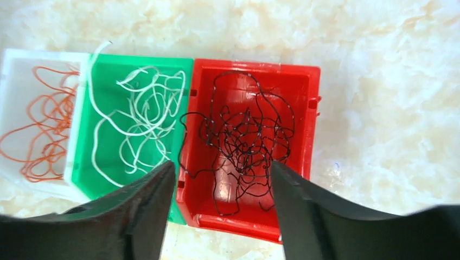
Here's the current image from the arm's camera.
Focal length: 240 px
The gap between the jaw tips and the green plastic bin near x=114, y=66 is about 180 mm.
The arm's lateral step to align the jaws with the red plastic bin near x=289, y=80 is 61 mm right.
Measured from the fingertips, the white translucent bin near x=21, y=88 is 297 mm away.
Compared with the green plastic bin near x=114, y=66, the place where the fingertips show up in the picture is lower.
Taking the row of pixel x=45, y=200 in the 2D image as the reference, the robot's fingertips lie above it.
